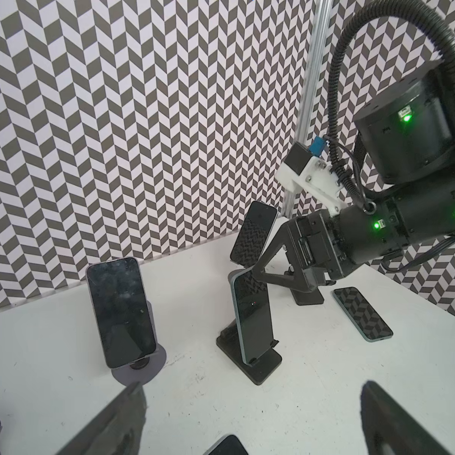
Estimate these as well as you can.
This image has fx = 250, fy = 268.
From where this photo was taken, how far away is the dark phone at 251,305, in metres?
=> 0.414 metres.
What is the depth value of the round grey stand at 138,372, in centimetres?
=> Around 42.8 centimetres.
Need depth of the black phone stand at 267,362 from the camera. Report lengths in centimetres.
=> 45.9 centimetres, roughly.
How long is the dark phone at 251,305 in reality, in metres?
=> Roughly 0.151 metres.
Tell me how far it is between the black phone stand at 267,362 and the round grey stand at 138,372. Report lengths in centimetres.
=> The distance is about 22.2 centimetres.
